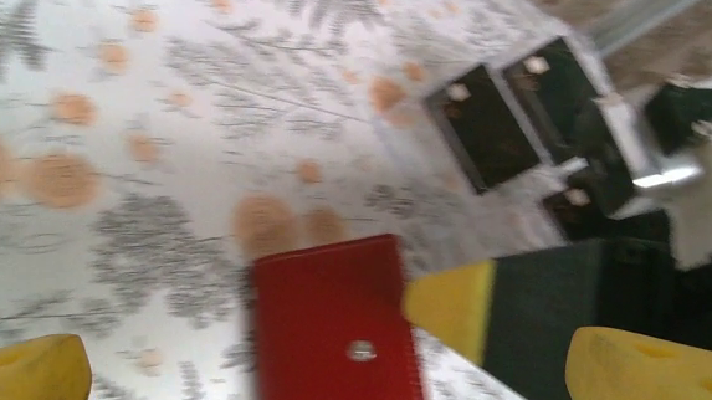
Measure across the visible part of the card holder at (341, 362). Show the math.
True size ≈ 7.5 cm
Edge pixels: (256, 366), (415, 353)
Size in pixels = √((415 − 256)² + (366 − 353)²) = 160 px
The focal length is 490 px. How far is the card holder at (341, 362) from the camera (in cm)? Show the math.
Depth = focal length × true size ÷ size in pixels = 490 × 7.5 ÷ 160 = 23.0 cm
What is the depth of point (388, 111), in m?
0.384
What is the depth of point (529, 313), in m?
0.152
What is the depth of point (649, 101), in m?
0.170
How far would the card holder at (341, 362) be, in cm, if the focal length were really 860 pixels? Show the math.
Depth = focal length × true size ÷ size in pixels = 860 × 7.5 ÷ 160 = 40.3 cm
